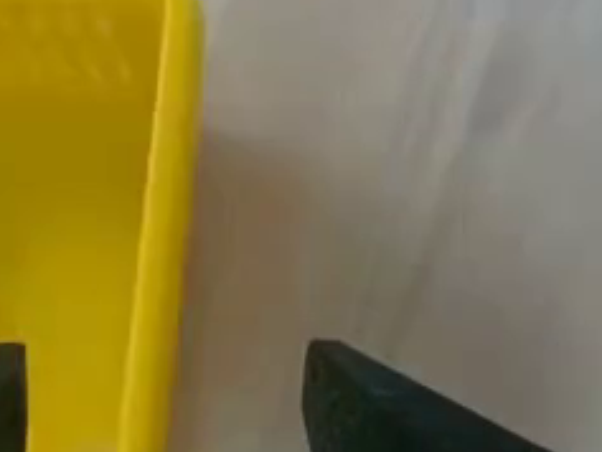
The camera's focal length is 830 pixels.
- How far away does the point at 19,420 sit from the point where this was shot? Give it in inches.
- About 3.5in
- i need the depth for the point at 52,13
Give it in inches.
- About 6.0in
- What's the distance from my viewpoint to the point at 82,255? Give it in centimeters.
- About 20.3cm
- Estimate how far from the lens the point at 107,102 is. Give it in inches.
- About 8.0in
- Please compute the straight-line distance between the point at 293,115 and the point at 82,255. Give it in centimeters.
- About 6.3cm
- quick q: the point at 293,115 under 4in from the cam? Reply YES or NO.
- NO
